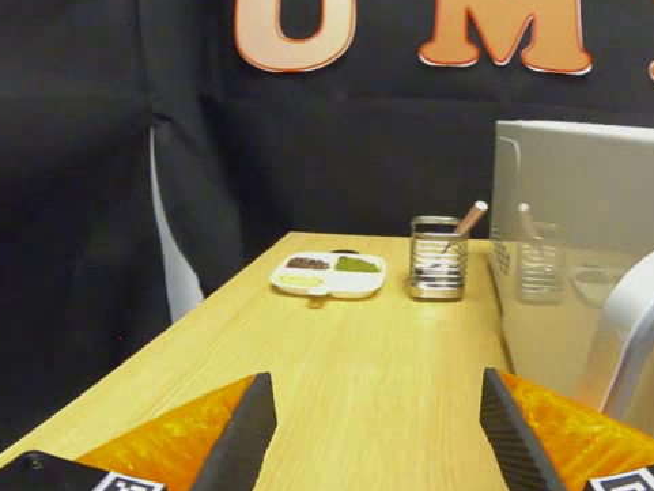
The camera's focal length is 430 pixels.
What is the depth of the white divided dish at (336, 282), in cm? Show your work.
Real size ≈ 17.2 cm
Edges: (272, 272), (385, 276)
Size in the image = √((385 - 272)² + (276 - 272)²) = 113 px
Depth = focal length × real size / size in the image = 430 × 17.2 / 113 = 65.5 cm
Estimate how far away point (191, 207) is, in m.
1.042
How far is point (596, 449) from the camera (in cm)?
8.2
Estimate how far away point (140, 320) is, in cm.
93.7
